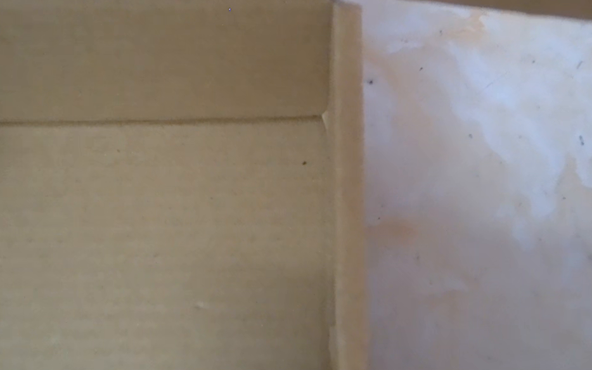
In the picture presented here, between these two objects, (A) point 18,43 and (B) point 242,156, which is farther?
(B) point 242,156

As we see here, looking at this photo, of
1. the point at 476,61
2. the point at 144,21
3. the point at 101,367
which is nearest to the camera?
the point at 144,21

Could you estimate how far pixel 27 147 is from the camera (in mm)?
135

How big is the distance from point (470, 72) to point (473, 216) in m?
0.05

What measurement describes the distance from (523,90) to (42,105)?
0.14 m

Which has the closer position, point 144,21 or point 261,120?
point 144,21

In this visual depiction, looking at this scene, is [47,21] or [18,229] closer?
[47,21]

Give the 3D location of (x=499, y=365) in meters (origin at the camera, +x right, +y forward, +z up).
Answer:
(0.059, 0.117, -0.049)

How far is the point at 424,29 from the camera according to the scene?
14.8 cm

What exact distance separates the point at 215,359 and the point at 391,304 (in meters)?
0.05

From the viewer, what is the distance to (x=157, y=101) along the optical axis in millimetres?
117

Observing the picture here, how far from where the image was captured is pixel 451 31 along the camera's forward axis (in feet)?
0.48

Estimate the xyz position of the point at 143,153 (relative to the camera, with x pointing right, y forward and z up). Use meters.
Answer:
(-0.043, 0.130, 0.008)

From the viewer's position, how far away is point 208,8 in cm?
8.1

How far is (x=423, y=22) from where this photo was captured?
0.487ft

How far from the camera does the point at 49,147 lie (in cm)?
13.4

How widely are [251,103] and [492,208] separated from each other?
0.260ft

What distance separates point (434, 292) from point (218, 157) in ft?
0.24

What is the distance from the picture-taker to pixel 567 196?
126mm

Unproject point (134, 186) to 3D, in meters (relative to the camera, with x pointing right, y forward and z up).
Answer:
(-0.045, 0.129, -0.001)

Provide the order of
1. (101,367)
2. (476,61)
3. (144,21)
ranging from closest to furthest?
(144,21) < (101,367) < (476,61)

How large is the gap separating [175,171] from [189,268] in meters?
0.03

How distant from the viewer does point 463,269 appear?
0.410 ft
